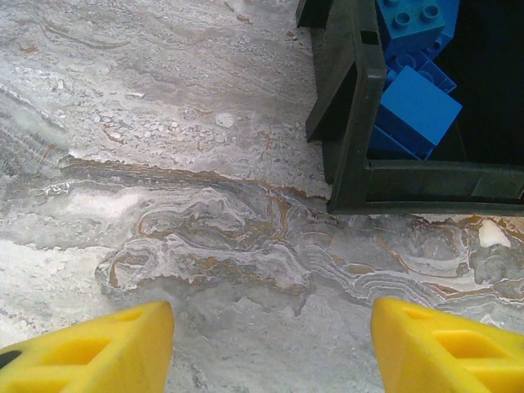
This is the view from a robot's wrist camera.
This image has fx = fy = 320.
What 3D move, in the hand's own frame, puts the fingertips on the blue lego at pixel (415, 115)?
3.0 inches right, then 1.5 inches up, then 4.0 inches forward.
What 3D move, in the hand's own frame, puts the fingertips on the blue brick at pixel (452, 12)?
4.7 inches right, then 3.6 inches up, then 6.8 inches forward.
